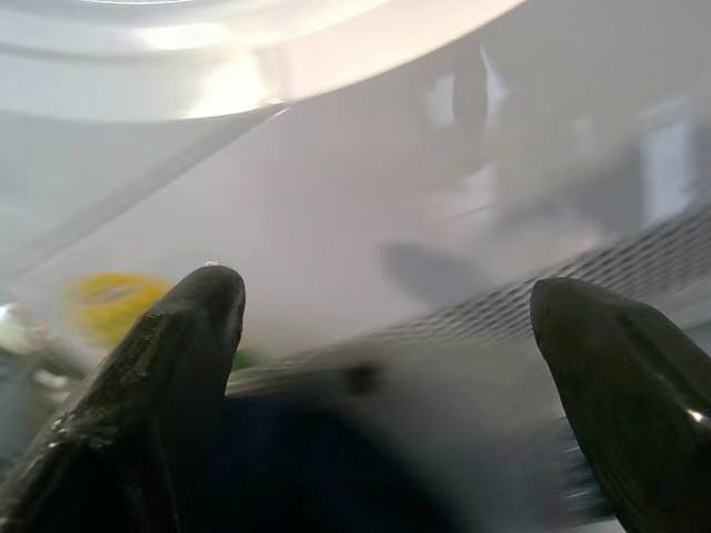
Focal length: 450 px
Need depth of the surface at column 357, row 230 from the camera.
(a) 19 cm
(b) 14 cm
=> (a)
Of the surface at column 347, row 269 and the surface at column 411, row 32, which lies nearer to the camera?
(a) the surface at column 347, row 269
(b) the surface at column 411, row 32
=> (b)
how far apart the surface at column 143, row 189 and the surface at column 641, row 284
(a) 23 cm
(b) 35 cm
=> (a)
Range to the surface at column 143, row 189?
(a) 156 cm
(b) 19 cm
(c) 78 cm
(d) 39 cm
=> (b)
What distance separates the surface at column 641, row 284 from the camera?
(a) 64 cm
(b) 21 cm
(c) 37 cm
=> (b)
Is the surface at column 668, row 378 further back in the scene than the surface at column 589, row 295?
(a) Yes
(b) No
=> (b)
